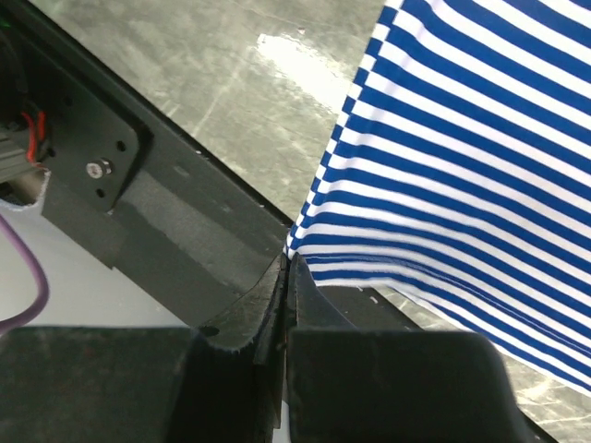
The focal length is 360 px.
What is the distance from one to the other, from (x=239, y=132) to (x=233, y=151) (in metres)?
0.012

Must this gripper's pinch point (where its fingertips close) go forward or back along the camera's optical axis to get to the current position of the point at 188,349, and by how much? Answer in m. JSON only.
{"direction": "back", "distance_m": 0.115}

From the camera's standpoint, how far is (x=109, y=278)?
0.271 meters

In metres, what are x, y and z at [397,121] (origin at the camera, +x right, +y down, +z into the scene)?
(0.043, -0.044, 0.164)

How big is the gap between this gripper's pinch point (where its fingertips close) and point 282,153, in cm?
6.9

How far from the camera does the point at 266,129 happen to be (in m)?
0.189

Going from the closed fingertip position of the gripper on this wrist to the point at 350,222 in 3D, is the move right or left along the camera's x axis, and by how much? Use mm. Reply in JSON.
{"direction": "right", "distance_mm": 30}

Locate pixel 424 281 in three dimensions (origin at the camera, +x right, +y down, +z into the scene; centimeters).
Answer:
(6.6, 3.4, 19.7)

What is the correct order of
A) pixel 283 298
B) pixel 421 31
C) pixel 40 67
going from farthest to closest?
1. pixel 40 67
2. pixel 421 31
3. pixel 283 298

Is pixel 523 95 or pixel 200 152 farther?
pixel 200 152

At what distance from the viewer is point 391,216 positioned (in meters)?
0.183

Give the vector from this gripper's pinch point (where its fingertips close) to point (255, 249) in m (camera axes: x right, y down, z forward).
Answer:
(-0.023, 0.000, 0.072)

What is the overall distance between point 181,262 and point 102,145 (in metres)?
0.086

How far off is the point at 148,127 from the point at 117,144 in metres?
0.020

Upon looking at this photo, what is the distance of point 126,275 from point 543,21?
0.913ft

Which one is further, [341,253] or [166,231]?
[166,231]

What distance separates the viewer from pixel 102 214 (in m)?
0.244

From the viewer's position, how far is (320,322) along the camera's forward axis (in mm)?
80

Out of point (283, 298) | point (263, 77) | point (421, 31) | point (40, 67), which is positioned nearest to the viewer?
point (283, 298)

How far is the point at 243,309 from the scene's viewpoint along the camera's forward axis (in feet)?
0.295

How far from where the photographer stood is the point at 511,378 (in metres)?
0.208

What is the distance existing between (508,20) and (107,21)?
7.57 inches

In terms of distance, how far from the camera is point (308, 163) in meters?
0.190

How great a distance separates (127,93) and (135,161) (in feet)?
0.127

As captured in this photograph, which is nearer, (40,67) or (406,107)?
(406,107)

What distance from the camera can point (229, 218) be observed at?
0.217 m

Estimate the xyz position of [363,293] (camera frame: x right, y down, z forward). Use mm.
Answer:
(35, 43, 212)
